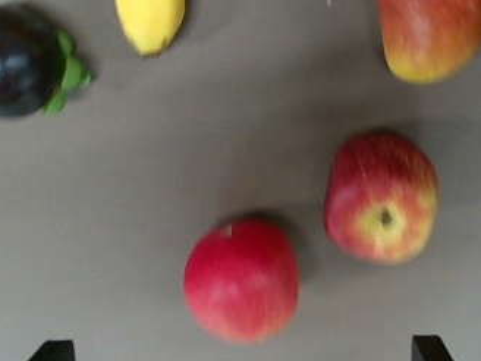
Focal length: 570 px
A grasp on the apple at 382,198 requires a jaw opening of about 61 millimeters.
